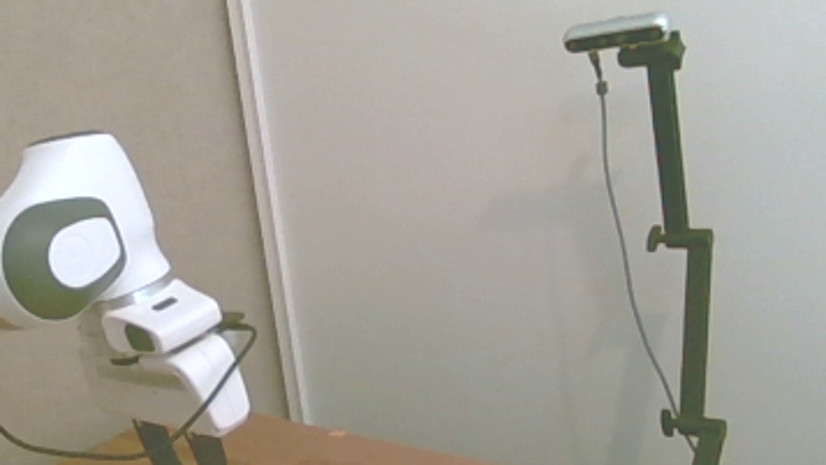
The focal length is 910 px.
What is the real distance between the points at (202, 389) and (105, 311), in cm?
10.3
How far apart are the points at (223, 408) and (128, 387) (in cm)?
12.3
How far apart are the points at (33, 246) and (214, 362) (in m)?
0.167
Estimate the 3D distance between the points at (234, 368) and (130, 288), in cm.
10.5
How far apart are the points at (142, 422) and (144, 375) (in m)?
0.069
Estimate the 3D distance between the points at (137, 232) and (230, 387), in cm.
14.4
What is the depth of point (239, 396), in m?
0.728
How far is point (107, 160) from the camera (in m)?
0.711
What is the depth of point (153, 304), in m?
0.732
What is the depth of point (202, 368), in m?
0.709
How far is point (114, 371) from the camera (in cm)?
81.0
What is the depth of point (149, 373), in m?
0.767
